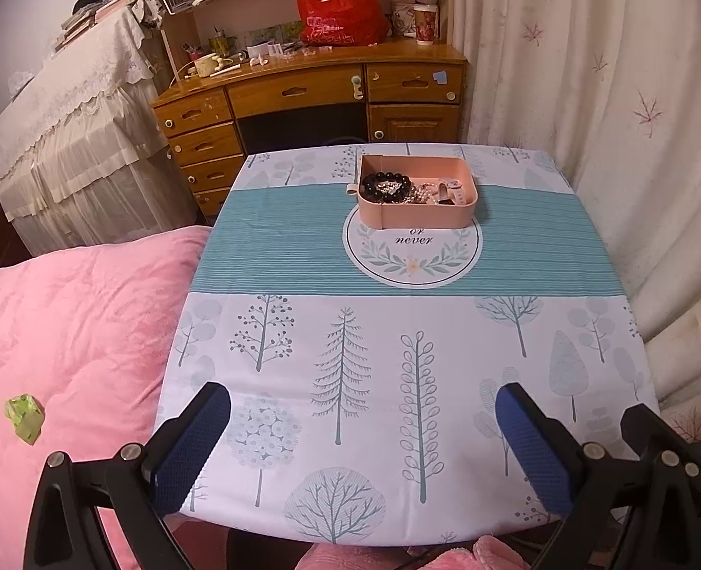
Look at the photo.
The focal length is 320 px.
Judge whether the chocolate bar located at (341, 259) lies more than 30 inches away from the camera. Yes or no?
The camera can't see the chocolate bar from here.

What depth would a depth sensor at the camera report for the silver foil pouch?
I don't see the silver foil pouch anywhere in the frame.

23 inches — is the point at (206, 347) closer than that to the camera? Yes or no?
yes

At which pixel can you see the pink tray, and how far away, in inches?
(416, 209), 17.5 inches

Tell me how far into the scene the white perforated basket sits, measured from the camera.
I can't answer that: there isn't a white perforated basket in the photo.

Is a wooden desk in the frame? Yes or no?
yes

